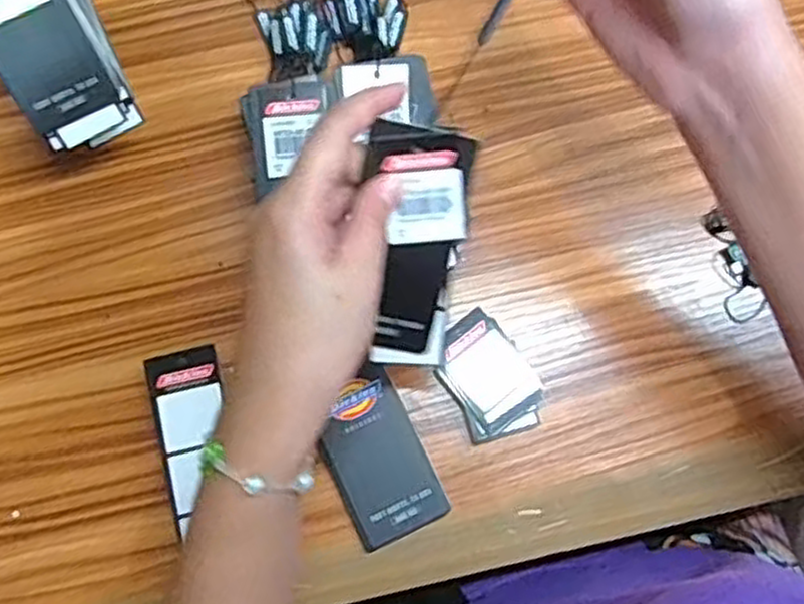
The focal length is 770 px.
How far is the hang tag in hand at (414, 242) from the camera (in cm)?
35.6
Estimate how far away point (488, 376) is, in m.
0.425
